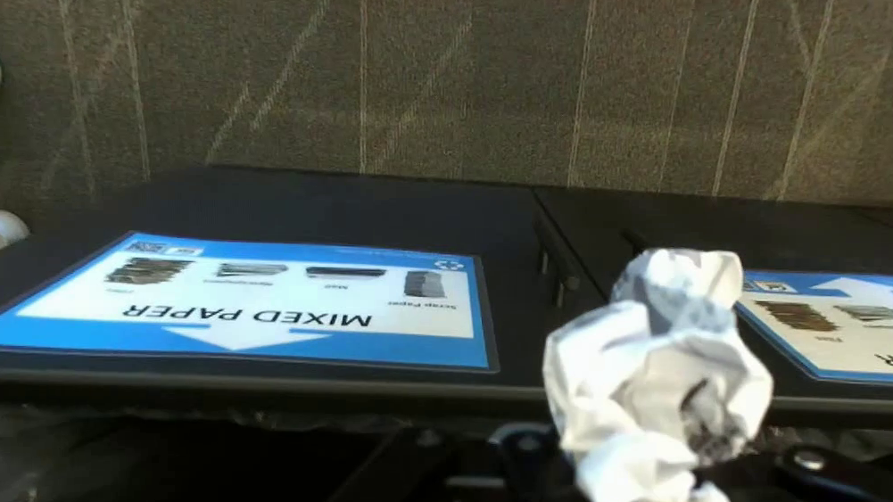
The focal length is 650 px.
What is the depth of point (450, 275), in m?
0.507
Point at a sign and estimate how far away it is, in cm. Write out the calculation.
Location: (169, 295)
Opposite edges: (41, 290), (486, 308)
Size in pixels = √((486 − 41)² + (308 − 290)²) = 445 px
Real size ≈ 28.2 cm
Depth = focal length × real size / size in pixels = 650 × 28.2 / 445 = 41.2 cm
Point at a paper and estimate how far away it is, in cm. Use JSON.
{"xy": [657, 382], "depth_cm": 11.7}
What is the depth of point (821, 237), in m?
0.746
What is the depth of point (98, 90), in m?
0.894
